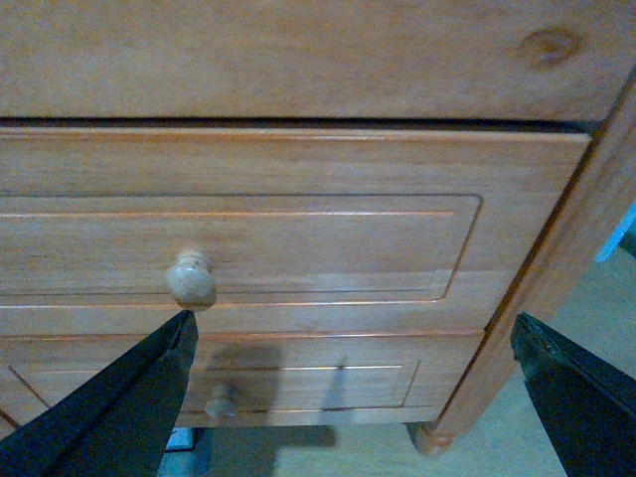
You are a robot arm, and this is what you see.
The axial distance from the jaws to the drawer at (288, 59) is 0.080 meters.
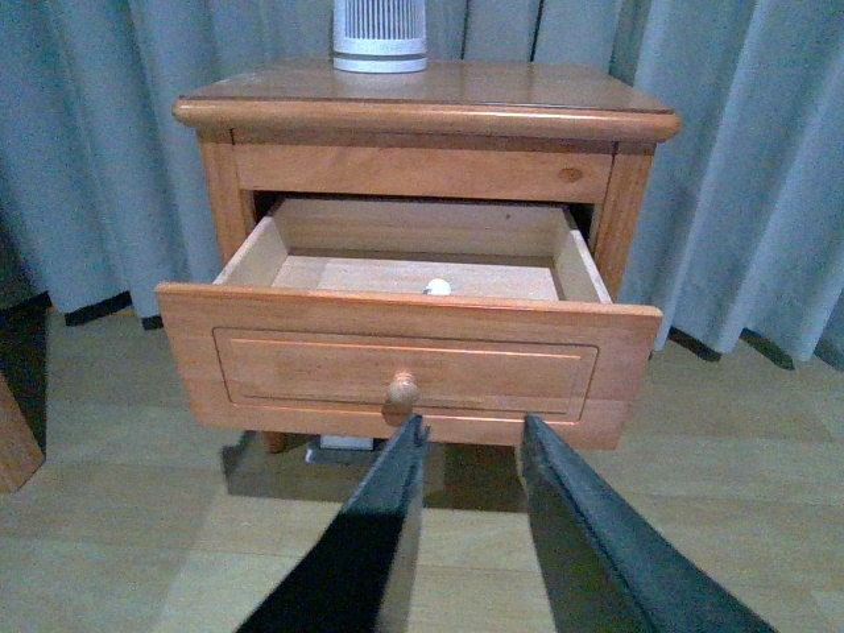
The axial distance from the jaws to the drawer at (314, 335) is 0.263 meters.
